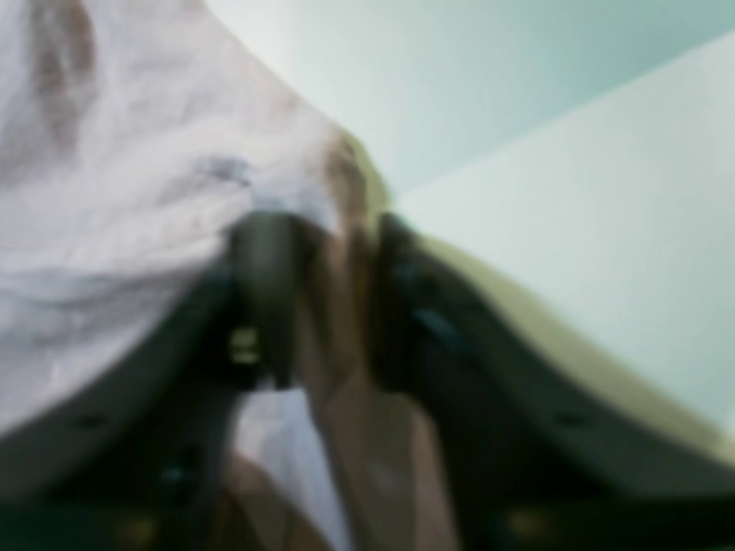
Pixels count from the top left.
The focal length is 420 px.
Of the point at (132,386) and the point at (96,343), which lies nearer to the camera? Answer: point at (132,386)
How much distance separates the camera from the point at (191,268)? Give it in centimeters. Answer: 11
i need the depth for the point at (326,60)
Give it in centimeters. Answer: 12
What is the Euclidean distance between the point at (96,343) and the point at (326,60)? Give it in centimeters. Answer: 11
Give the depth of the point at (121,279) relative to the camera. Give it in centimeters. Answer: 11
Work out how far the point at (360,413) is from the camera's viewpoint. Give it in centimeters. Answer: 11
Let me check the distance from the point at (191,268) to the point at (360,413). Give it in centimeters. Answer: 6
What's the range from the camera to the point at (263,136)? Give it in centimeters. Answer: 11
